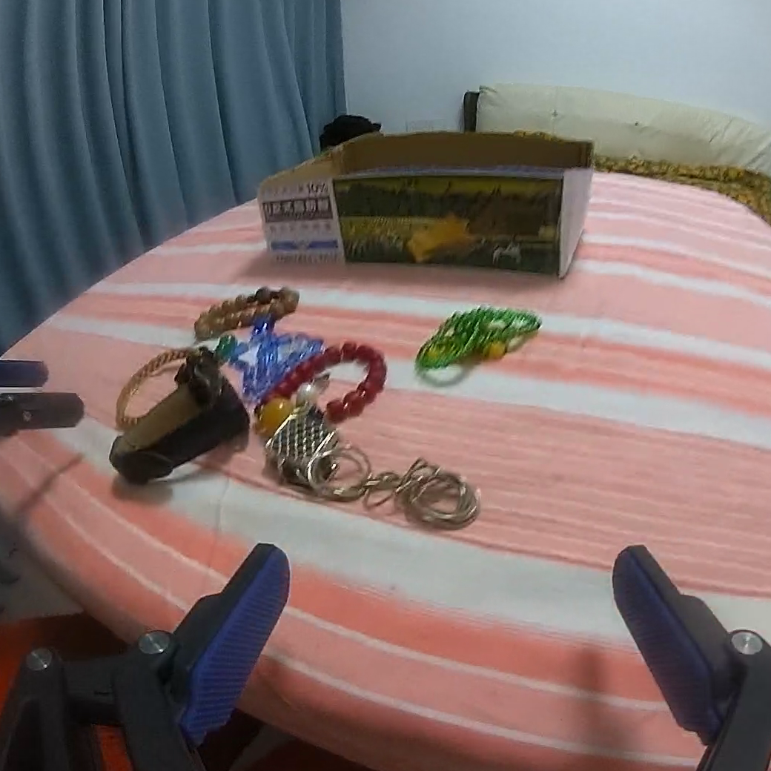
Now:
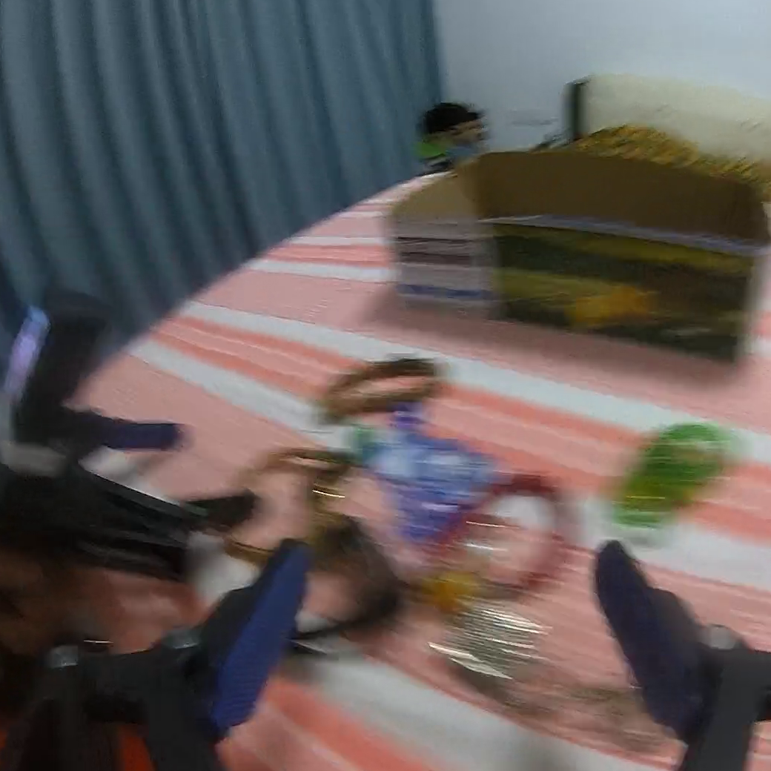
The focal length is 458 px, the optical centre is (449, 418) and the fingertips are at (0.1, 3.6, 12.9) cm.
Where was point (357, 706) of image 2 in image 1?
[201, 510]
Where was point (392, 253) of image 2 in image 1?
[264, 221]
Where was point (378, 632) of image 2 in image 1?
[222, 456]
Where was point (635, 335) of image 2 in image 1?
[468, 261]
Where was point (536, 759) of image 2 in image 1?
[344, 534]
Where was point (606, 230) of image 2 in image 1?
[435, 174]
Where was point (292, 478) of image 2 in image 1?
[167, 375]
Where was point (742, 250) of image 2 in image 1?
[550, 176]
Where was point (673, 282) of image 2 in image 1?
[494, 210]
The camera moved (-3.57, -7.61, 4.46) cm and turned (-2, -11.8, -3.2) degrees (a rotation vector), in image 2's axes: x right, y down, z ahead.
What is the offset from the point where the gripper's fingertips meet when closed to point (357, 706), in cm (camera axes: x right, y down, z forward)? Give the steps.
In image 1: (201, 510)
Lens distortion: too large to triangulate
Depth ≈ 13.7 cm
Right of the camera ≈ -3.3 cm
Down from the camera ≈ 10.3 cm
From the fingertips = (right, down, depth) − fingertips = (-3.3, 10.3, 13.7) − (0.1, 3.6, 12.9) = (-3.4, 6.7, 0.8) cm
Would the fingertips close on that exact spot? no
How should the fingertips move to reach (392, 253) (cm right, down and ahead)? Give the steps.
In image 1: (264, 221)
Lens distortion: too large to triangulate
Depth ≈ 33.3 cm
Right of the camera ≈ -4.3 cm
Down from the camera ≈ -12.6 cm
From the fingertips = (right, down, depth) − fingertips = (-4.3, -12.6, 33.3) − (0.1, 3.6, 12.9) = (-4.4, -16.2, 20.4) cm
Would the fingertips close on that exact spot? no
